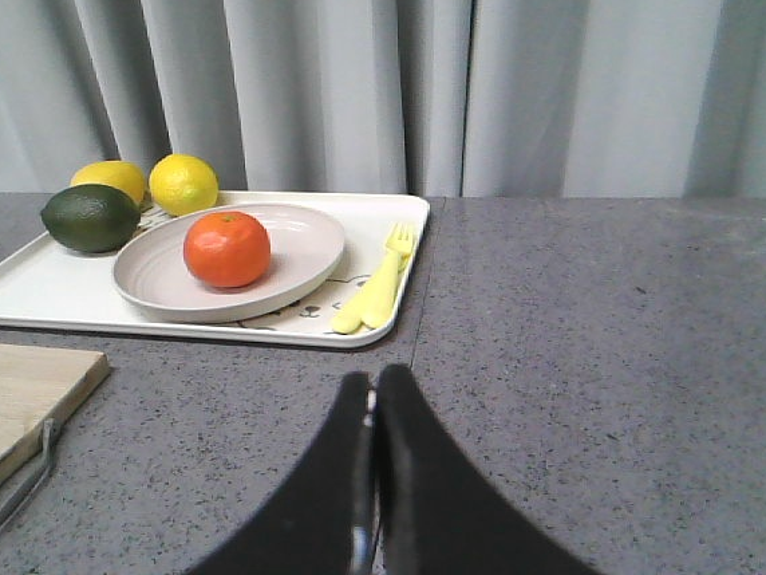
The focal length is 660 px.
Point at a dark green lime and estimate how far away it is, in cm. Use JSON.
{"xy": [91, 219], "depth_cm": 60.7}
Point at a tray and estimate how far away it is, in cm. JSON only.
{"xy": [47, 287], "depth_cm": 58.6}
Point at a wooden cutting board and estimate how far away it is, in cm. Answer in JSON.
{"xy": [6, 388], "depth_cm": 43.5}
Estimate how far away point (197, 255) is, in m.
0.527
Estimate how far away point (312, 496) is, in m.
0.075
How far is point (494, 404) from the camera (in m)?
0.412
